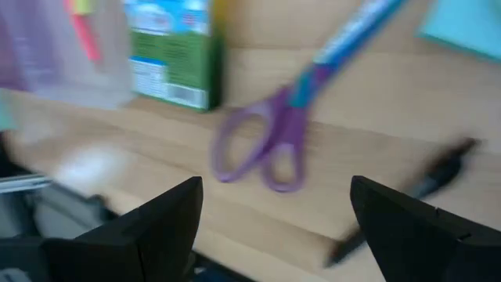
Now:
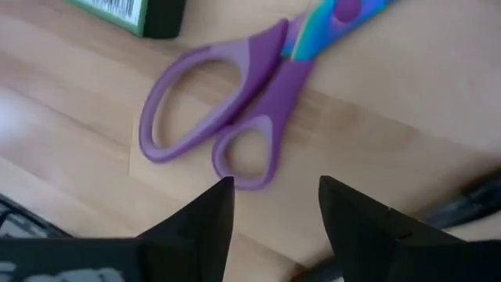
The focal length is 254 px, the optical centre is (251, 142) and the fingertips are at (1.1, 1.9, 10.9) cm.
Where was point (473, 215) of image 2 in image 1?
[437, 189]
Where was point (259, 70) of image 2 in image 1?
[276, 117]
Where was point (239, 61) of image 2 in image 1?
[262, 113]
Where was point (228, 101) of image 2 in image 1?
[262, 137]
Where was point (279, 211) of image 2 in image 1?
[312, 203]
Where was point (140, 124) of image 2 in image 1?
[211, 159]
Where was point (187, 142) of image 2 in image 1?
[243, 166]
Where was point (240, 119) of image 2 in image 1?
[272, 147]
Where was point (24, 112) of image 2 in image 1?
[129, 160]
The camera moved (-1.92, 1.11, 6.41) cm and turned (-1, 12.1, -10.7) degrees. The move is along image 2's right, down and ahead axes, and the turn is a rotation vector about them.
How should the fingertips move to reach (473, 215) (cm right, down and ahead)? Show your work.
Match in image 1: (437, 189)
Lens distortion: small
With the camera's turn undone = (437, 189) rotated by (1, -12.1, 10.7) degrees = (355, 205)
Disparity in x = 355 − 473 = -118 px
Pixels from centre = 355 − 251 = 104 px
Depth = (focal length × move right − pixels from centre × move ahead) / disparity = (254 × (-1.92) − 104 × 6.41) / (-118) = (-487.68 − 666.64) / (-118) = -1154.32 / (-118) = 9.8 cm
Right of the camera = (x − centre x) × depth / focal length = (473 − 251) × 9.8 / 254 = 8.6 cm
Down from the camera = (y − centre y) × depth / focal length = (215 − 142) × 9.8 / 254 = 2.8 cm
From the fingertips = (right, down, depth) − fingertips = (8.6, 2.8, 9.8) − (1.1, 1.9, 10.9) = (7.5, 0.9, -1.1) cm
Between the fingers? no
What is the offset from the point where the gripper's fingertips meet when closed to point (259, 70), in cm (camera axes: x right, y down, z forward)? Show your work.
Match in image 1: (276, 117)
Lens distortion: small
With the camera's turn undone = (276, 117) rotated by (1, -12.1, 10.7) degrees = (227, 113)
Disparity in y = 113 − 70 = 43 px
Pixels from centre = 113 − 142 = -29 px
Depth = (focal length × move down − pixels from centre × move ahead) / disparity = (254 × 1.11 − (-29) × 6.41) / 43 = (281.94 − (-185.89)) / 43 = 467.83 / 43 = 10.9 cm
Right of the camera = (x − centre x) × depth / focal length = (259 − 251) × 10.9 / 254 = 0.3 cm
Down from the camera = (y − centre y) × depth / focal length = (70 − 142) × 10.9 / 254 = -3.1 cm
From the fingertips = (right, down, depth) − fingertips = (0.3, -3.1, 10.9) − (1.1, 1.9, 10.9) = (-0.8, -5.0, 0.0) cm
Between the fingers? no
